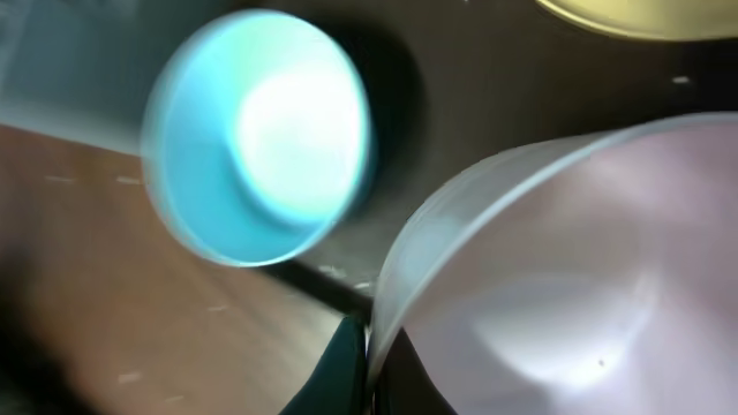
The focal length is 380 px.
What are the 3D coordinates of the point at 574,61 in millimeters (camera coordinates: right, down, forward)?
(97, -67, 172)

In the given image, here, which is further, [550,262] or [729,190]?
[550,262]

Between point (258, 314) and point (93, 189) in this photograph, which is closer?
point (258, 314)

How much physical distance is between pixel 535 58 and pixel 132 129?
0.235 meters

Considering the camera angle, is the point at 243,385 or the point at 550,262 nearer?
the point at 550,262

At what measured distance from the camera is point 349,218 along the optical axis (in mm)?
207

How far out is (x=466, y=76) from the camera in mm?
189

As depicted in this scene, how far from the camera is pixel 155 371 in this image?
253 mm

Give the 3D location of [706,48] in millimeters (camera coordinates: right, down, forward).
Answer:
(143, -66, 156)

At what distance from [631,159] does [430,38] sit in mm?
125

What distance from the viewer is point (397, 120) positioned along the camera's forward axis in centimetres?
20.0

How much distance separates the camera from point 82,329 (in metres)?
0.277

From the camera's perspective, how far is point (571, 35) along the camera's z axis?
0.173 meters

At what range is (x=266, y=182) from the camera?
223 millimetres

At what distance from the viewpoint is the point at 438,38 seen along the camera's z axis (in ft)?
0.637

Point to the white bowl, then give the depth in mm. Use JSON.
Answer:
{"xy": [554, 265], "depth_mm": 123}

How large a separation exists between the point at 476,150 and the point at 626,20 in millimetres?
84
